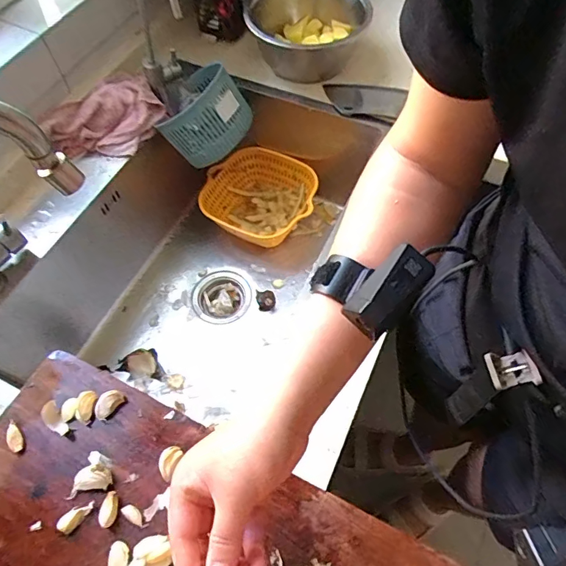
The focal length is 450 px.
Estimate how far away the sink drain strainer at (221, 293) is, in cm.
84.3
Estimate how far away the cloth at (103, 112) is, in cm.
69.8
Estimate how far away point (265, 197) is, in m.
0.826
